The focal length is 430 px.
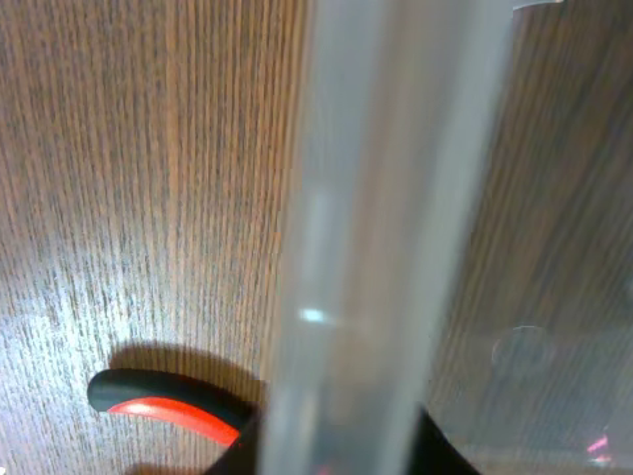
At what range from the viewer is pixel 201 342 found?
0.15m

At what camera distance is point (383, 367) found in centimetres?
14.1

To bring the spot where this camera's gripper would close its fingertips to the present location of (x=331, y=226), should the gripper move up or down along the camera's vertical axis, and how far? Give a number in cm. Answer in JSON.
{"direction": "up", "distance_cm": 3.7}

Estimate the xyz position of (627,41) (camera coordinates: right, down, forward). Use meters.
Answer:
(0.077, -0.049, 0.100)

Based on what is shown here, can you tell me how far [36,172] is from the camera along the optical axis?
0.408 ft

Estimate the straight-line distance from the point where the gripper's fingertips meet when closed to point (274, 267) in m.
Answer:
0.05

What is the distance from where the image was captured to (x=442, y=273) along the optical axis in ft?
0.42

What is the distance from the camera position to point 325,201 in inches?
4.71

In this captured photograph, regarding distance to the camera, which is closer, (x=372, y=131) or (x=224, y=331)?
(x=372, y=131)

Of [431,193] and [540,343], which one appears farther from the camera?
[540,343]

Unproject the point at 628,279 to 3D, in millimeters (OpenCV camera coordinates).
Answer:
(98, 13, 126)

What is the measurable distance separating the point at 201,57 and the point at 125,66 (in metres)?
0.02

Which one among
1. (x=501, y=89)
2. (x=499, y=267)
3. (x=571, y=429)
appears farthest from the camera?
(x=571, y=429)

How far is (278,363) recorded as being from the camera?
14.7 cm

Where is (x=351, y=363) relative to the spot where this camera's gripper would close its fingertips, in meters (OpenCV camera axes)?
(0.006, 0.007, 0.045)

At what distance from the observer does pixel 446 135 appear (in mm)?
109

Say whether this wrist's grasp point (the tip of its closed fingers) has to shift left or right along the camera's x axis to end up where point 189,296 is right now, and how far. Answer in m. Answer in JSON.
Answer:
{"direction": "left", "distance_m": 0.046}

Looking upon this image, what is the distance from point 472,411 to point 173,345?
10.8 centimetres

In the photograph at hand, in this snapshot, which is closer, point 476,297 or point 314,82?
point 314,82

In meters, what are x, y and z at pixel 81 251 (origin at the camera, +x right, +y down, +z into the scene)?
(-0.071, 0.004, 0.134)

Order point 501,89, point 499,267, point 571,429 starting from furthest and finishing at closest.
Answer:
point 571,429 > point 499,267 > point 501,89

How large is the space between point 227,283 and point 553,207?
100 mm

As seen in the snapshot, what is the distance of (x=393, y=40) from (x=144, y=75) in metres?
0.06

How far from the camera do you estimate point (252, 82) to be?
4.38 inches

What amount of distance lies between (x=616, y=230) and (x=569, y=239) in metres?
0.01

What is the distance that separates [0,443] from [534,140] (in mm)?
216

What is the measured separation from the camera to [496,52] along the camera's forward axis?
4.04 inches
